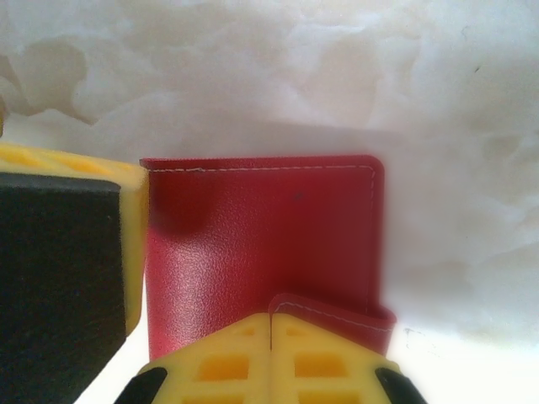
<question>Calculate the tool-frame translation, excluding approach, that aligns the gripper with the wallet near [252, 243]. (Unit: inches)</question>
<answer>left 0.2, up 0.9</answer>
